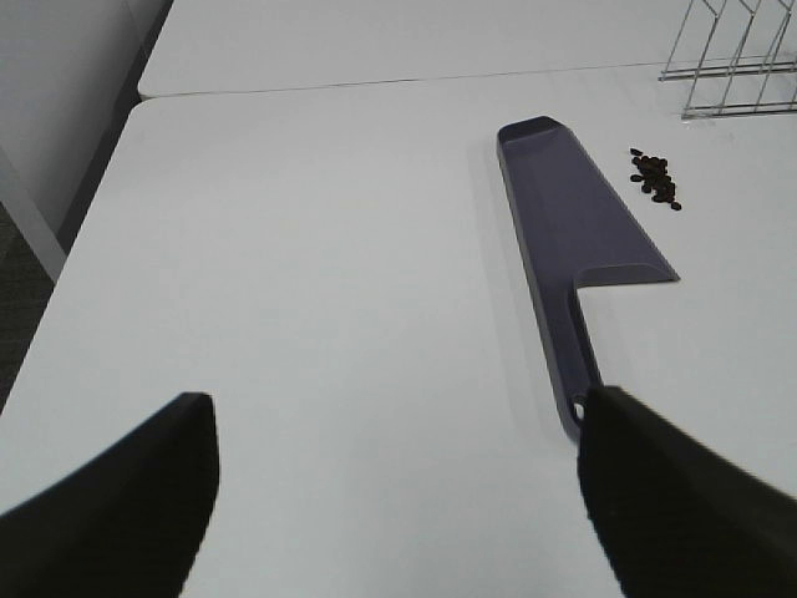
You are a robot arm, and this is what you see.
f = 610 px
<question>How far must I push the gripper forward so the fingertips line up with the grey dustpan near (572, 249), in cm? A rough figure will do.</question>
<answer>Around 37 cm.</answer>
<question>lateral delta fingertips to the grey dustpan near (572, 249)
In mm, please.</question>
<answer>149 mm to the right.</answer>
